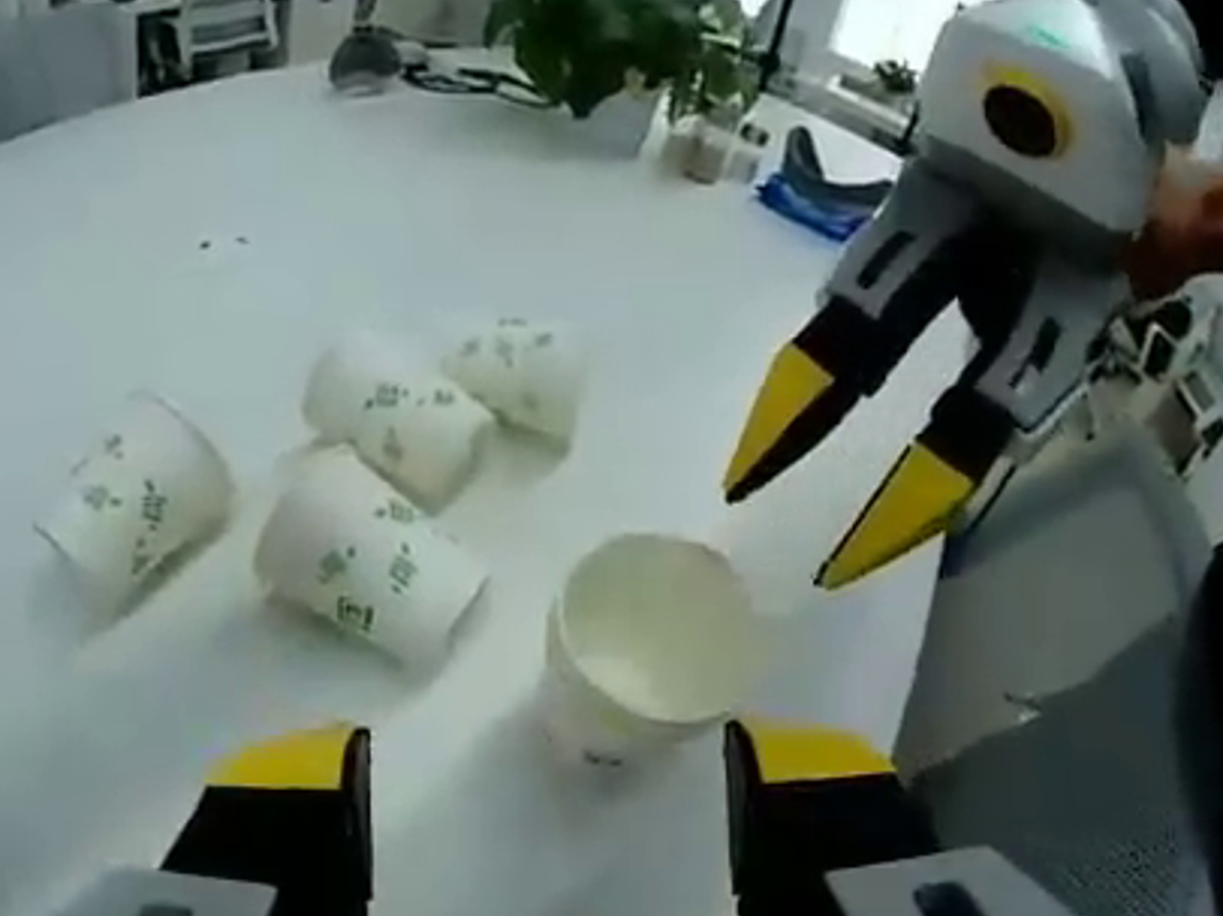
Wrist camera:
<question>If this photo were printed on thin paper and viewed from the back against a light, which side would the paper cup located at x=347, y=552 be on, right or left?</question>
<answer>Right.</answer>
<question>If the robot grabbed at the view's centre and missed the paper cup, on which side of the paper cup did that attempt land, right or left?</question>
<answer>Right.</answer>
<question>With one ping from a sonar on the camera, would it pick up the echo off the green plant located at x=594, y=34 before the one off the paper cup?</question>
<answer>No.</answer>
